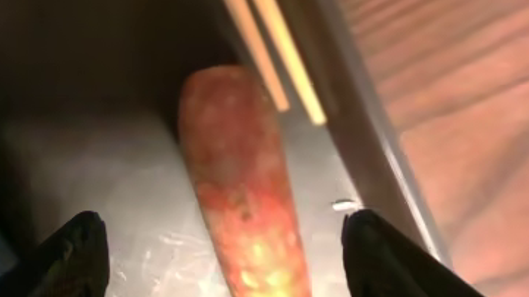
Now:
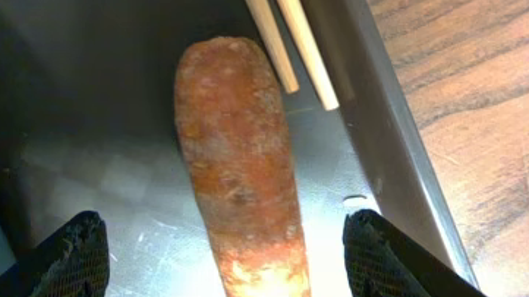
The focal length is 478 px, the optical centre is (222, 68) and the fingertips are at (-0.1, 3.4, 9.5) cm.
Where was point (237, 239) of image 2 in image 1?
[245, 251]
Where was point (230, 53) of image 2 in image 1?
[232, 82]
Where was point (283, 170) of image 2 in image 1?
[283, 186]
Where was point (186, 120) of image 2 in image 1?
[193, 146]
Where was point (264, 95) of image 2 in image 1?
[263, 119]
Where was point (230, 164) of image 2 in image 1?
[237, 184]
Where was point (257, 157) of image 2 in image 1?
[260, 176]
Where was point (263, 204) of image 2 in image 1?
[267, 217]
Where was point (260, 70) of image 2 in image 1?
[258, 96]
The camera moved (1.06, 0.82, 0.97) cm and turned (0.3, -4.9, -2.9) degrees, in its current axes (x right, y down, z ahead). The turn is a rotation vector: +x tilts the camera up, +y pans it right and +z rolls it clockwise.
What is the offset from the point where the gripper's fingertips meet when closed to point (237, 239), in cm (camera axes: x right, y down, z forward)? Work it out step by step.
In image 1: (245, 251)
Lens distortion: small
Corrected for the turn = (245, 251) rotated by (-0.3, 4.9, 2.9) degrees = (277, 257)
Parallax in x = 277 - 237 = 40 px
Pixels from centre = 277 - 222 = 55 px
Depth = (focal length * move right - pixels from centre * move ahead) / parallax = (478 * 1.06 - 55 * 0.97) / 40 = (506.68 - 53.35) / 40 = 453.33 / 40 = 11.3 cm
Right of the camera = (x - centre x) * depth / focal length = (237 - 222) * 11.3 / 478 = 0.4 cm
Down from the camera = (y - centre y) * depth / focal length = (239 - 68) * 11.3 / 478 = 4.0 cm
Offset = (right, down, depth) - fingertips = (0.4, 4.0, 11.3) - (-0.1, 3.4, 9.5) = (0.5, 0.6, 1.8) cm
Between the fingers? maybe
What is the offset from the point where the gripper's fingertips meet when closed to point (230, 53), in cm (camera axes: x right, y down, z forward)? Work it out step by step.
In image 1: (232, 82)
Lens distortion: small
Corrected for the turn = (232, 82) rotated by (-0.3, 4.9, 2.9) degrees = (272, 86)
Parallax in x = 272 - 230 = 42 px
Pixels from centre = 272 - 222 = 50 px
Depth = (focal length * move right - pixels from centre * move ahead) / parallax = (478 * 1.06 - 50 * 0.97) / 42 = (506.68 - 48.5) / 42 = 458.18 / 42 = 10.9 cm
Right of the camera = (x - centre x) * depth / focal length = (230 - 222) * 10.9 / 478 = 0.2 cm
Down from the camera = (y - centre y) * depth / focal length = (53 - 68) * 10.9 / 478 = -0.3 cm
Offset = (right, down, depth) - fingertips = (0.2, -0.3, 10.9) - (-0.1, 3.4, 9.5) = (0.3, -3.7, 1.4) cm
Between the fingers? no
